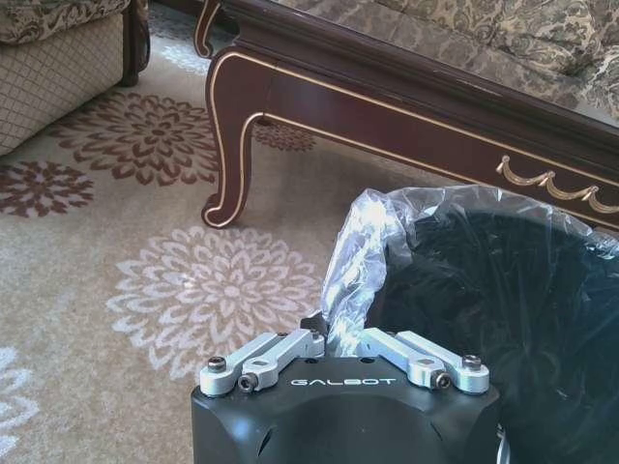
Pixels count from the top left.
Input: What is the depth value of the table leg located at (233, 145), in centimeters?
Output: The depth is 79 cm.
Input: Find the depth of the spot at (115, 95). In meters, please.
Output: It's roughly 1.27 m from the lens.
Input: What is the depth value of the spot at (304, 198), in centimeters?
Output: About 114 cm.
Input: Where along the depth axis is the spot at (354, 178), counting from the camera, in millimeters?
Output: I'd say 1346 mm.
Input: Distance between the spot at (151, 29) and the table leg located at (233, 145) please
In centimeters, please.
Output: Somewhere around 155 cm.
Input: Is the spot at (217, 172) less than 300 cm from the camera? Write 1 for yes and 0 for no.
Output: 1
